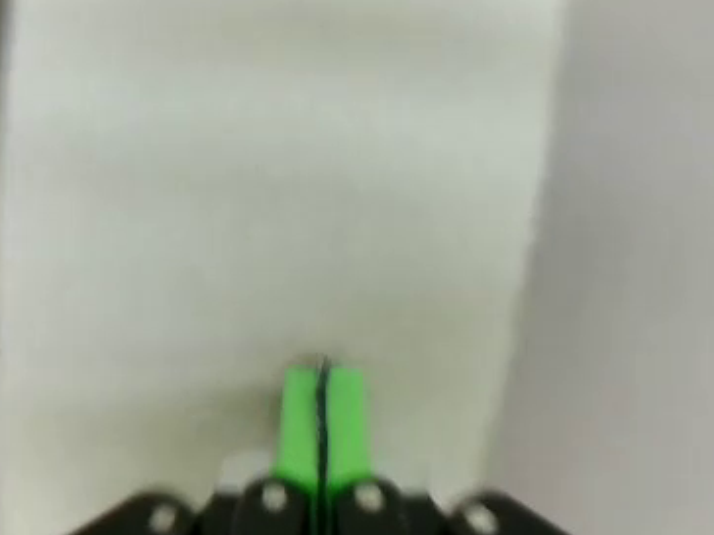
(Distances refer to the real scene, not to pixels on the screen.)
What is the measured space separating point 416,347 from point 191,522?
2.65 inches

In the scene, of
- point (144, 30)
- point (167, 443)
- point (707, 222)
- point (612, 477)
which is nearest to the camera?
point (144, 30)

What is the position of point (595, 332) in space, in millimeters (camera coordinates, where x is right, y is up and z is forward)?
(95, -26, 272)

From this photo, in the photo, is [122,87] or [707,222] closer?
[122,87]

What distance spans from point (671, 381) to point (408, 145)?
201 millimetres

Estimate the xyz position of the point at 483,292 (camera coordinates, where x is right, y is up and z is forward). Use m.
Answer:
(0.027, -0.006, 0.151)

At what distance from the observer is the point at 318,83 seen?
0.133 m

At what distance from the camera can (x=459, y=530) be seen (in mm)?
99

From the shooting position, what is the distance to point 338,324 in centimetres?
14.6

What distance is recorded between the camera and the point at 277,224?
13.9 centimetres

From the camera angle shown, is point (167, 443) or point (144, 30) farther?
point (167, 443)

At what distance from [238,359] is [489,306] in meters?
0.054

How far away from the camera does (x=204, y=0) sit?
12.6cm

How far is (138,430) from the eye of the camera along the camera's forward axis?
145 millimetres

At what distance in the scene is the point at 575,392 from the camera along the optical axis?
10.96 inches

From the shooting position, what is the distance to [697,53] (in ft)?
0.802

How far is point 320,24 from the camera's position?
131 millimetres

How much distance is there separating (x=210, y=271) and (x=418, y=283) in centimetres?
4.3

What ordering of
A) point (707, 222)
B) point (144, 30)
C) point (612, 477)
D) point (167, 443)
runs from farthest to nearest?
point (612, 477)
point (707, 222)
point (167, 443)
point (144, 30)

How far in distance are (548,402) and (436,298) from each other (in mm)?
151

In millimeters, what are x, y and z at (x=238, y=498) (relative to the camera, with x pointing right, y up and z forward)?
(-18, -36, 104)

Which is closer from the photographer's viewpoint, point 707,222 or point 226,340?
point 226,340

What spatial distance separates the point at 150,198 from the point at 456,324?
0.069 metres
